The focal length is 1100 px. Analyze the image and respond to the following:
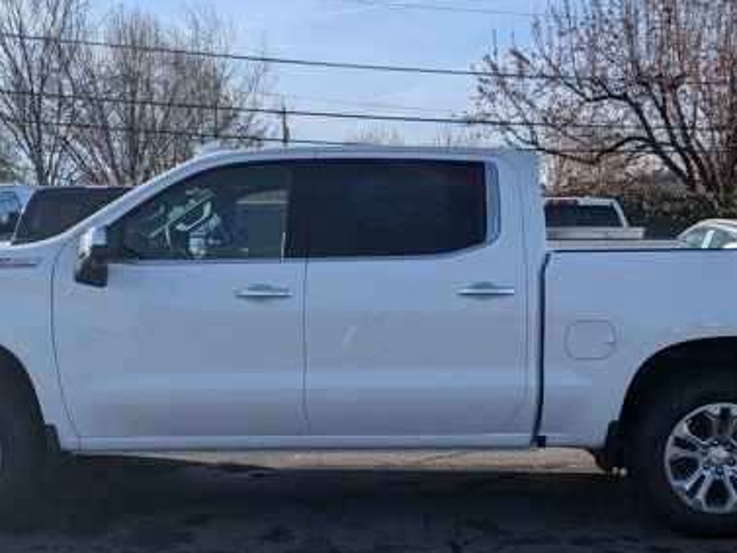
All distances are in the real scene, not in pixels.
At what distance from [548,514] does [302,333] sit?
1.88 meters

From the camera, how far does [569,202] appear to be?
13865mm

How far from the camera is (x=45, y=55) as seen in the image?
24.9 m

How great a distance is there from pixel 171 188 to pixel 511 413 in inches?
84.3

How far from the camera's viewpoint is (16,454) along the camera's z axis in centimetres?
578

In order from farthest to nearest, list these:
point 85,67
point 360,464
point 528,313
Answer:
1. point 85,67
2. point 360,464
3. point 528,313

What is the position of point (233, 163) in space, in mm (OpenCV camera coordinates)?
(-720, -602, 5936)

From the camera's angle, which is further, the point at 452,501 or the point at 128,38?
the point at 128,38

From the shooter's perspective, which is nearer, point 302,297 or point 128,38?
point 302,297

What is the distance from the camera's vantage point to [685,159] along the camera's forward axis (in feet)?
86.7

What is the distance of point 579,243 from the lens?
636cm

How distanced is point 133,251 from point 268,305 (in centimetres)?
79

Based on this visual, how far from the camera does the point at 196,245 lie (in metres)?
5.88

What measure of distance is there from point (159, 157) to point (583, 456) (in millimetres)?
21332

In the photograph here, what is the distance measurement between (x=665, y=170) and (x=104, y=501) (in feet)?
75.1

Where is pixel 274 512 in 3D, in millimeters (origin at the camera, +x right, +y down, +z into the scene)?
(-549, 1382, 6381)

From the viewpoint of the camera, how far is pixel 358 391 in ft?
18.6

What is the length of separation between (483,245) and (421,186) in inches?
19.0

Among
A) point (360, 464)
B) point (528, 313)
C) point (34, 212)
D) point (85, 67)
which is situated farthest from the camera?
point (85, 67)

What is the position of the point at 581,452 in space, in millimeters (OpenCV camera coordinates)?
(1581, 1305, 8117)

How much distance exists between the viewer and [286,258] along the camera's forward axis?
228 inches

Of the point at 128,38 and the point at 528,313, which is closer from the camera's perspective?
the point at 528,313

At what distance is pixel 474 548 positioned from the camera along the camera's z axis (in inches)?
222
